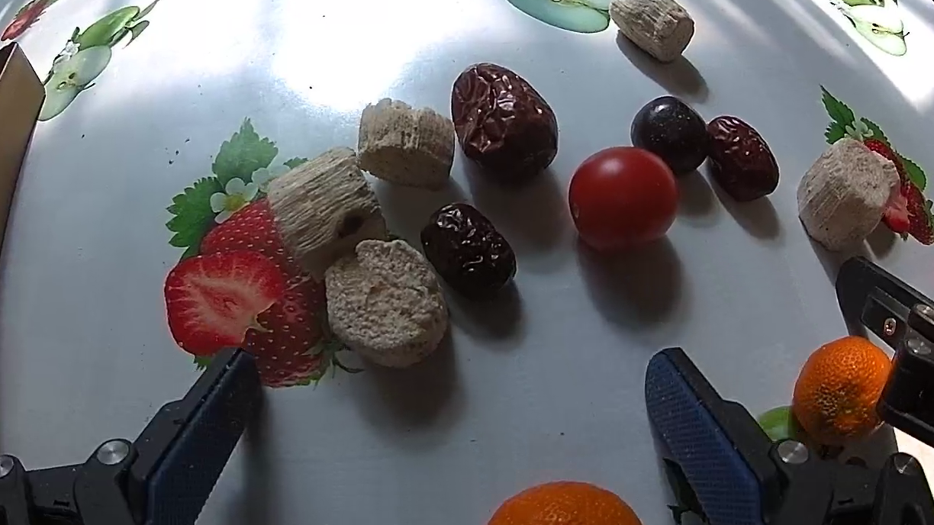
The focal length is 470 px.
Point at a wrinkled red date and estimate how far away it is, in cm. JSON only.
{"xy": [503, 121], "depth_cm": 12.7}
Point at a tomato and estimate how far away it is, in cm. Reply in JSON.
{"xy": [622, 194], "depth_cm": 11.5}
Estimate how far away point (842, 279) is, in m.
0.12
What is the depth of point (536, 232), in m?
0.13
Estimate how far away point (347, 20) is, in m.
0.19
